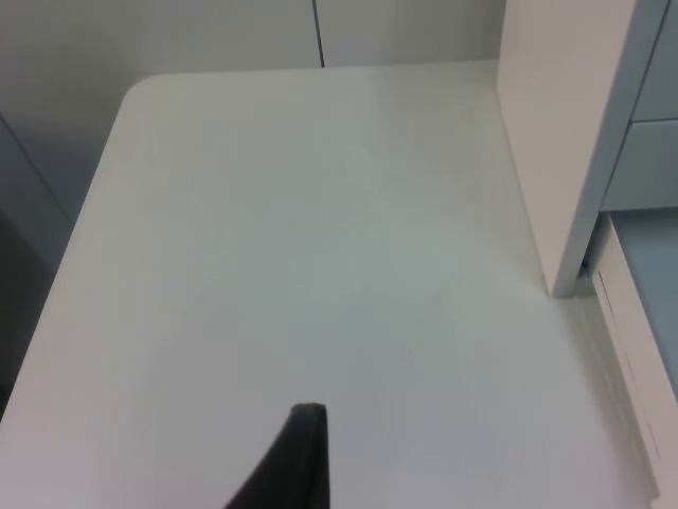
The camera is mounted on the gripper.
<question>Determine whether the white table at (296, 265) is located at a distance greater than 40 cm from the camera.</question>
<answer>yes</answer>
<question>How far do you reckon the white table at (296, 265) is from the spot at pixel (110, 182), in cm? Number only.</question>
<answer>21.2</answer>
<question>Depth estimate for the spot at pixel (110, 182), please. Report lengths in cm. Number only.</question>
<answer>61.8</answer>
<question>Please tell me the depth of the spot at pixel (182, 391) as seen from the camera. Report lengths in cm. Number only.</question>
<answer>47.7</answer>
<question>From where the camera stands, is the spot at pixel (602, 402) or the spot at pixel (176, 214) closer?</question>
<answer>spot at pixel (602, 402)</answer>
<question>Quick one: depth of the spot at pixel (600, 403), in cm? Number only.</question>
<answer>44.7</answer>
